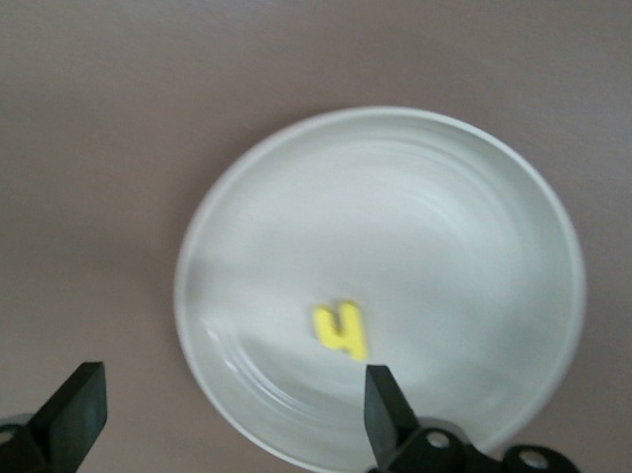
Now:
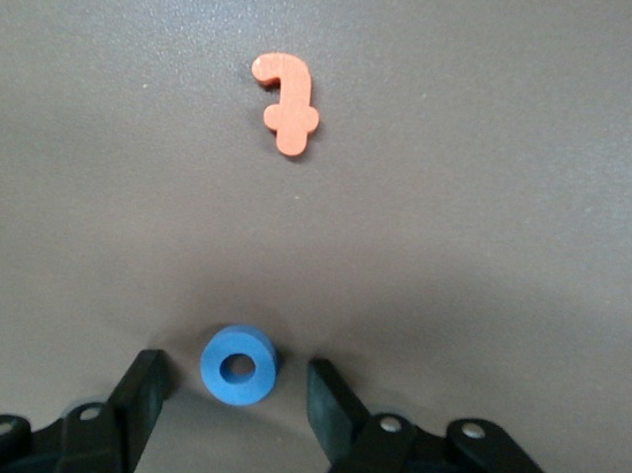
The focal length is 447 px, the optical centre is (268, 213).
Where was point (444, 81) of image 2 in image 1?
out of view
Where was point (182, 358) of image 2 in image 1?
out of view
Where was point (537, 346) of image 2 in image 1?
[72, 147]
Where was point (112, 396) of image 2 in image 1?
on the gripper
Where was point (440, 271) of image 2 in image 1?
[12, 103]
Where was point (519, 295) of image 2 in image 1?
[57, 116]
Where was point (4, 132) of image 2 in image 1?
out of view
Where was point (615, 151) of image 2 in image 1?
[95, 24]
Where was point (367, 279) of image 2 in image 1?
out of view
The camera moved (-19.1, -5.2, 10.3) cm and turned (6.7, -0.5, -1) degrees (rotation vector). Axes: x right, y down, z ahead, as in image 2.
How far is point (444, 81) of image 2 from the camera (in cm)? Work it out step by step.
Match in image 1: out of view, so can't triangulate
Depth ≈ 13.7 cm
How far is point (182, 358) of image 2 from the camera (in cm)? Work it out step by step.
Match in image 1: out of view, so can't triangulate
Depth ≈ 15.3 cm
